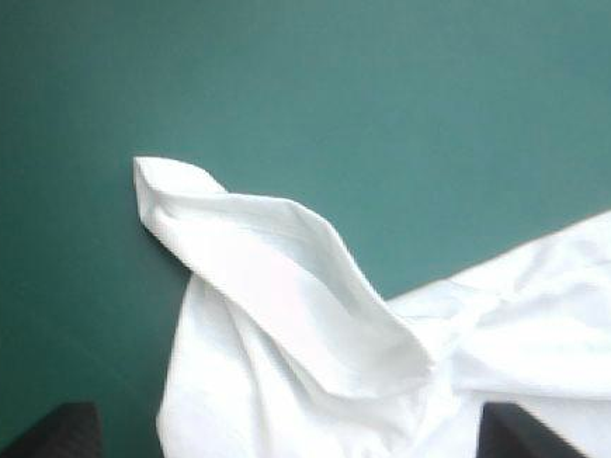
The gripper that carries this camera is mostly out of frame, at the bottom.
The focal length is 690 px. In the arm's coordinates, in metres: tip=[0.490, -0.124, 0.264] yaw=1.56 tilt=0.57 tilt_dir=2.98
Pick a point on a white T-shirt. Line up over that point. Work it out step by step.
White T-shirt: at (319, 412)
Spot straight below the gripper: (256, 429)
Gap right in the picture ≈ 0.027 m
Gap up in the picture ≈ 0.006 m
Picture right, in the arm's axes = (cos(yaw), sin(yaw)) = (cos(1.56), sin(1.56)) = (0.011, 1.000)
Picture up, in the arm's axes = (-sin(yaw), cos(yaw)) = (-1.000, 0.011)
Move = gap right × picture right + gap up × picture up = 0.027 × (0.011, 1.000) + 0.006 × (-1.000, 0.011) = (-0.006, 0.027) m
Goal = tip + move = (0.490, -0.124) + (-0.006, 0.027) = (0.484, -0.097) m
Length of the move = √((-0.006)² + 0.027²) = 0.028 m
Already lined up (within 0.02 m)? 0.028 ≥ 0.02, so no
